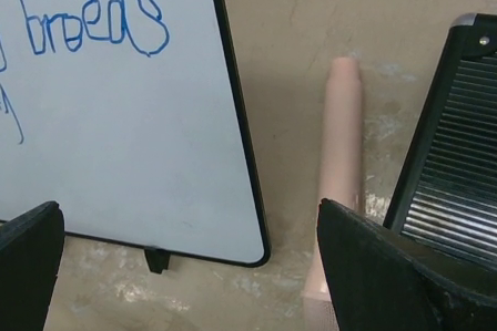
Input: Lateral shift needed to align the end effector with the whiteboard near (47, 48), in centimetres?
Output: 11.1 left
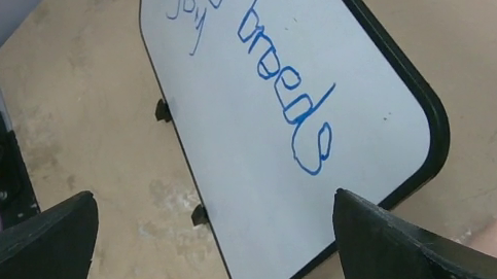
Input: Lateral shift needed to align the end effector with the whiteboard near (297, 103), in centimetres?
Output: 4.9 right
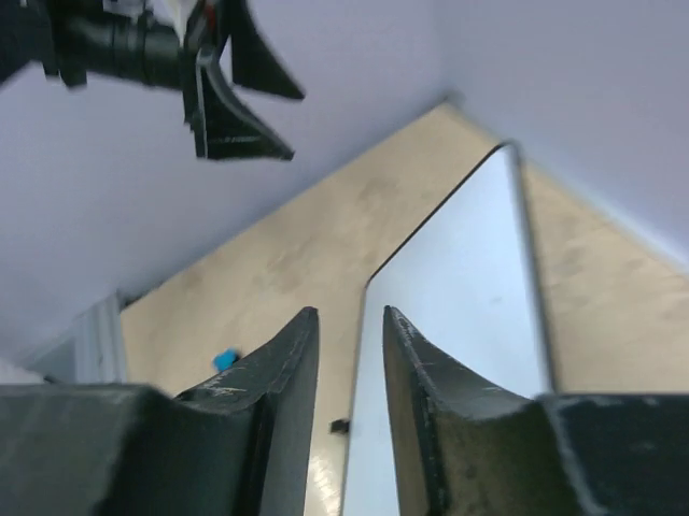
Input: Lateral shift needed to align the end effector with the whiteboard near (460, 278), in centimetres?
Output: 9.5 right
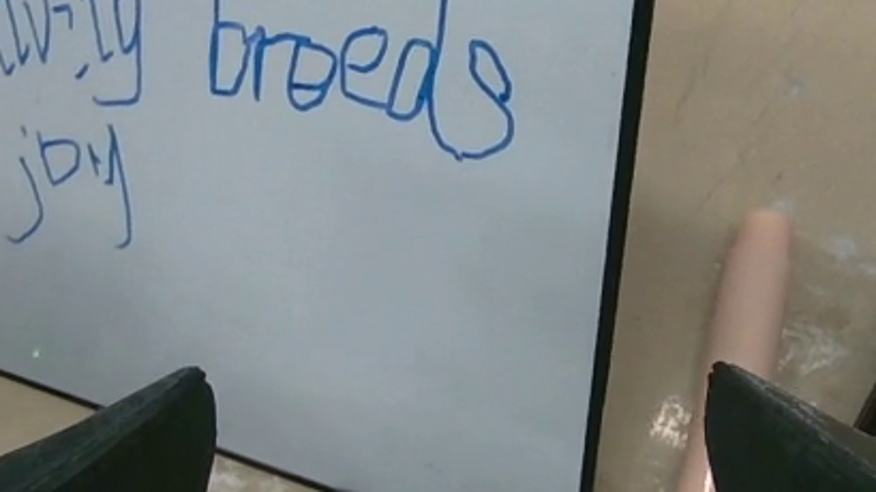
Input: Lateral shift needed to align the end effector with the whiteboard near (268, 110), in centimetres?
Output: 7.4 left
